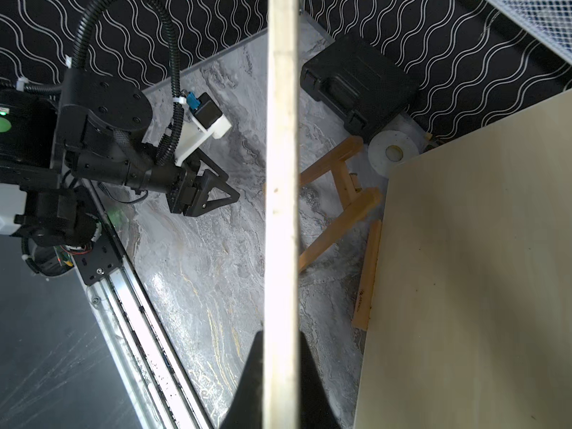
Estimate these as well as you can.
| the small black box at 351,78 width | 9.1 in |
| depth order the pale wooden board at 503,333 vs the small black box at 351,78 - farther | the small black box |
